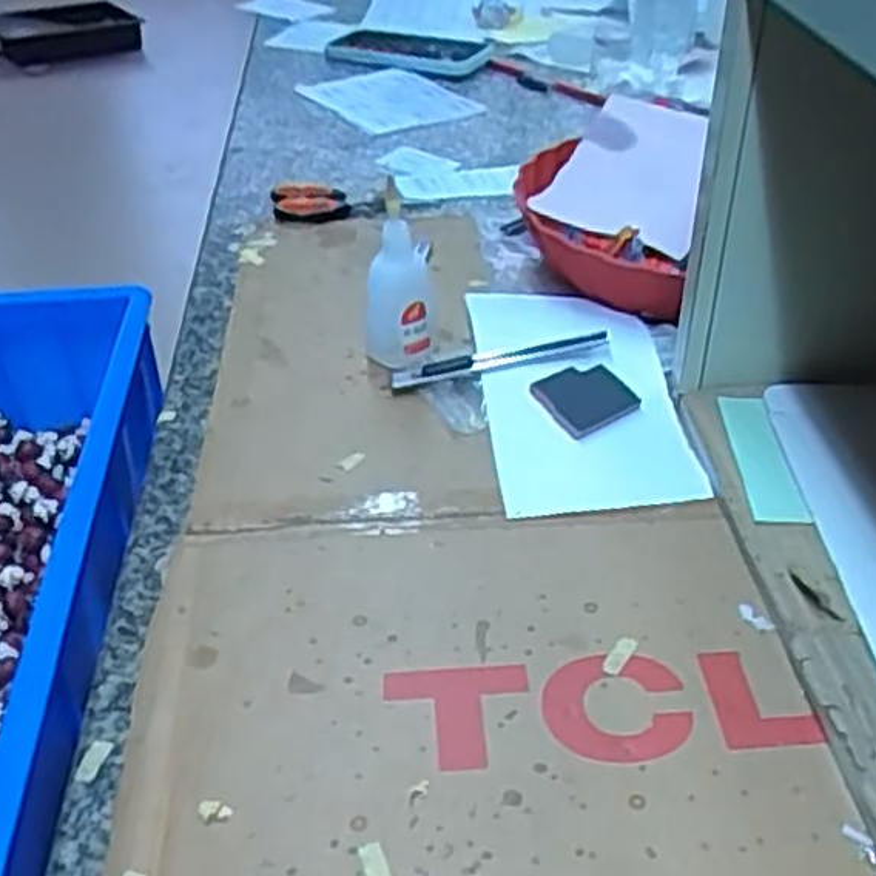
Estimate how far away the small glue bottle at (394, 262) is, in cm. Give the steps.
Endpoints: (392, 179), (392, 371)
True span ≈ 10.8 cm
Apparent span = 371 − 179 = 192 px
Focal length ≈ 1030 px
Depth = focal length × true span ÷ apparent span = 1030 × 10.8 ÷ 192 = 57.9 cm
